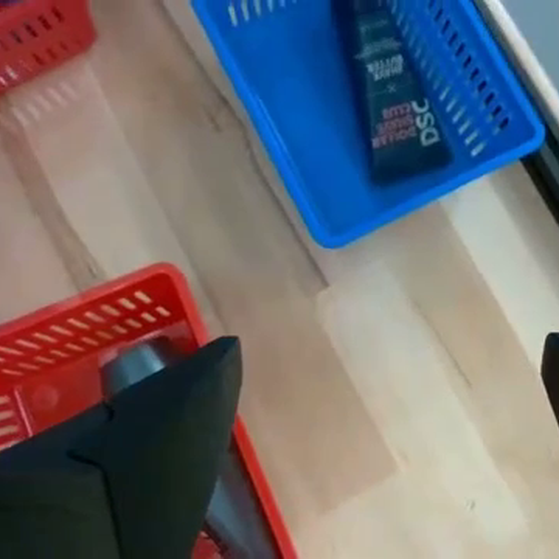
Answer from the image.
how much to nudge the hand left or right for the red basket at (25, 38)
Answer in meters. Return JSON. Use signs: + is right.

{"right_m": -0.160}

You're looking through the wrist camera. How would you move to aim straight at the blue basket at (274, 36)? Answer in meters. Return JSON. Use signs: + is right and up.

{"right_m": -0.055, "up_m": 0.082}

Range to the blue basket at (274, 36)? Answer in meters. Return JSON.

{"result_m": 0.270}

find the forward offset of the red basket at (25, 38) from the fingertips along the gripper's axis
Answer in meters. Return JSON.

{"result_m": 0.153}

